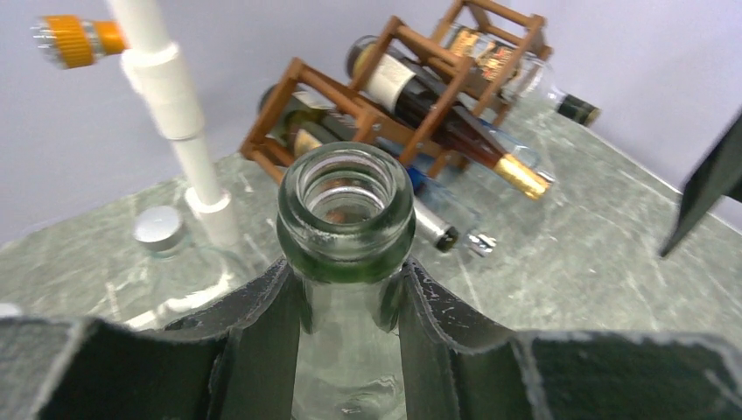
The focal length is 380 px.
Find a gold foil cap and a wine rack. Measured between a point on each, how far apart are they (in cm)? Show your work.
Gold foil cap: pixel (511, 170), depth ≈ 45.8 cm
Wine rack: pixel (529, 43), depth ≈ 50.3 cm
Offset across the image ≈ 18.1 cm
Depth offset = 50.3 − 45.8 = 4.5 cm
Total distance = √(offset across the image² + depth offset²) = √(18.1² + 4.5²) = 18.7 cm
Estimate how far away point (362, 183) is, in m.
0.114
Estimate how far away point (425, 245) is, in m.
0.550
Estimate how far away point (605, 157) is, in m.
0.683
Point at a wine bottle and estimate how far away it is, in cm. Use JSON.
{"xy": [402, 87], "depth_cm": 49.4}
